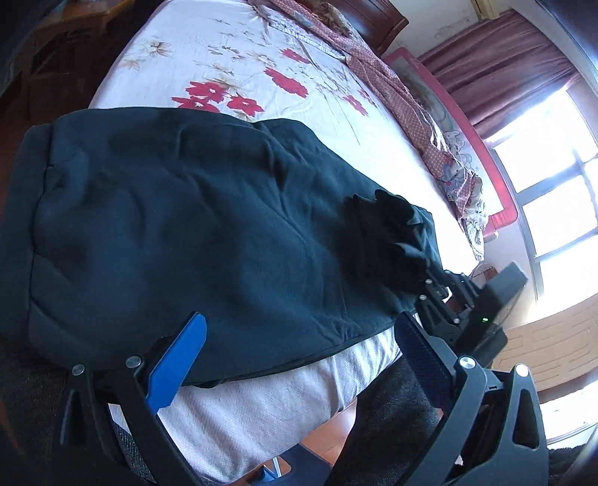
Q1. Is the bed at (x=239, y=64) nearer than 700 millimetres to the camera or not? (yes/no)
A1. Yes.

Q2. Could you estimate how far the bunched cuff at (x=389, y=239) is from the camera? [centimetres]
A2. ~27.8 centimetres.

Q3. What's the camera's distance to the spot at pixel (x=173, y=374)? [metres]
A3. ~0.069 metres.

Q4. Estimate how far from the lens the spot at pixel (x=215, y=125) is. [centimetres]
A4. ~17.8 centimetres.

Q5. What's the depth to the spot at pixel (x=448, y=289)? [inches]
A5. ~10.0 inches.

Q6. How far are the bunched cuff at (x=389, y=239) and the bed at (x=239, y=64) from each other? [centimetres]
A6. ~36.8 centimetres.

